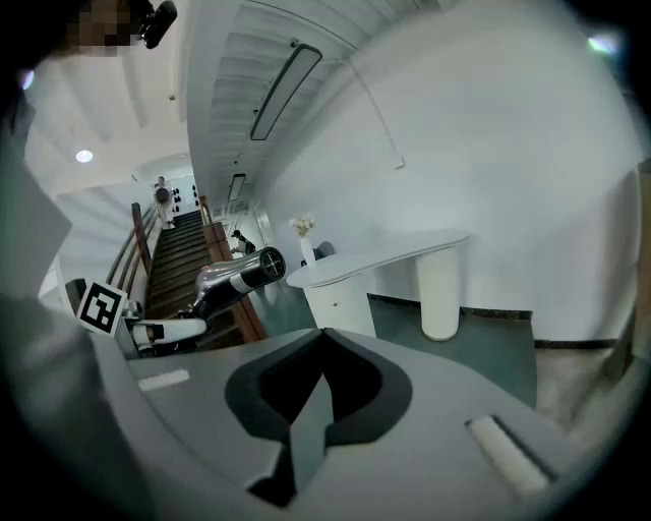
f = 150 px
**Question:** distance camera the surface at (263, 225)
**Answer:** 3876 mm.

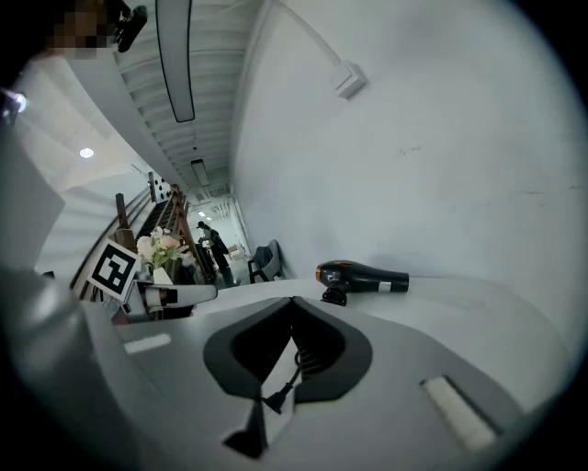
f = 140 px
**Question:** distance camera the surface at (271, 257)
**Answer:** 1484 mm.

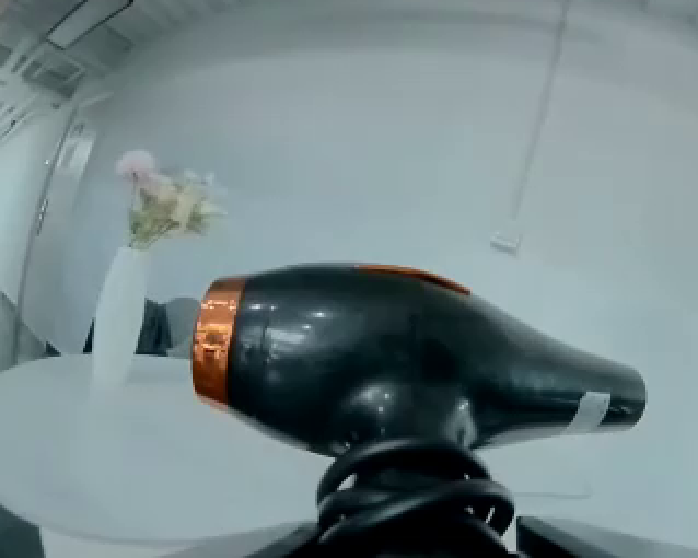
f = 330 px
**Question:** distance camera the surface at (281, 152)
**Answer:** 1501 mm.

